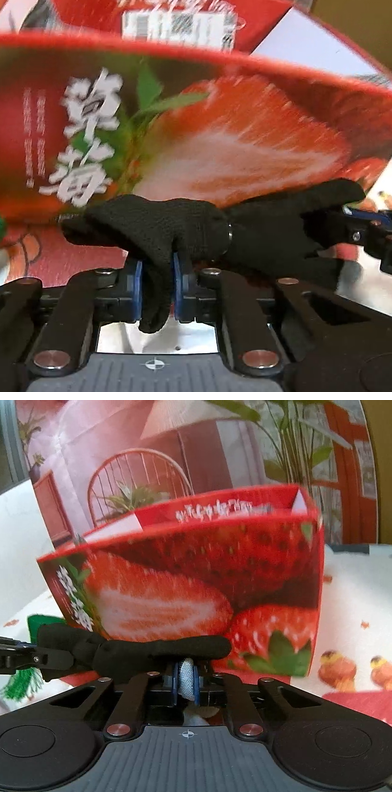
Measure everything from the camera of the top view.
> ok so pixel (192, 116) and pixel (141, 10), which one is further away from the camera in this shot
pixel (141, 10)
> Estimate the distance between the camera and pixel (241, 182).
223 mm
> Need to know how much deeper the strawberry box at (186, 116) is than pixel (114, 275).
75 mm
